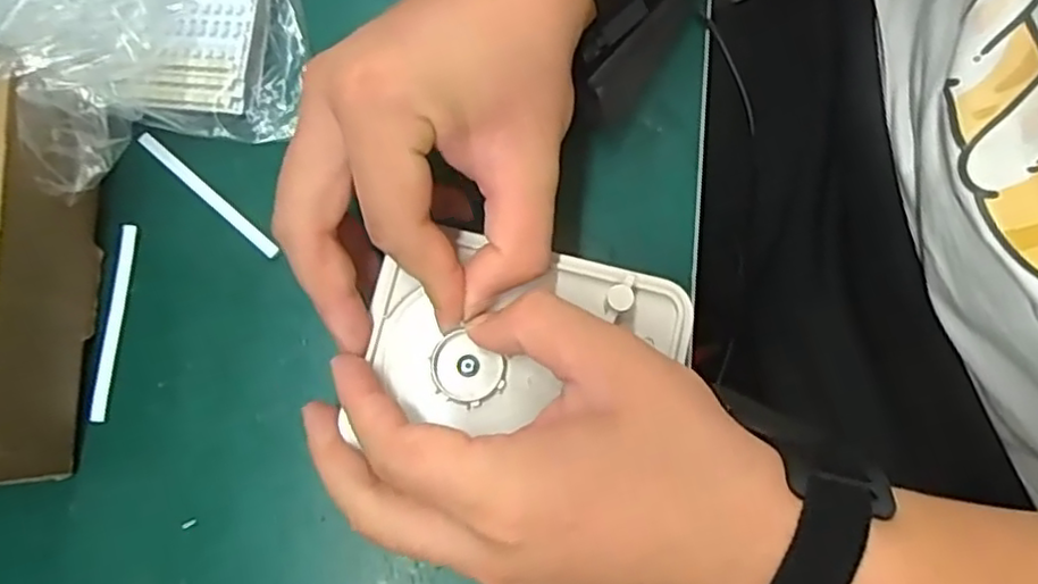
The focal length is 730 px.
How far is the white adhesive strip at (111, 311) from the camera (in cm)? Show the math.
Opposite edges: (131, 224), (95, 423)
Physical span ≈ 9.2 cm
Apparent span = √((131 − 95)² + (423 − 224)²) = 202 px
Depth = focal length × physical span / apparent span = 730 × 9.2 / 202 = 33.2 cm
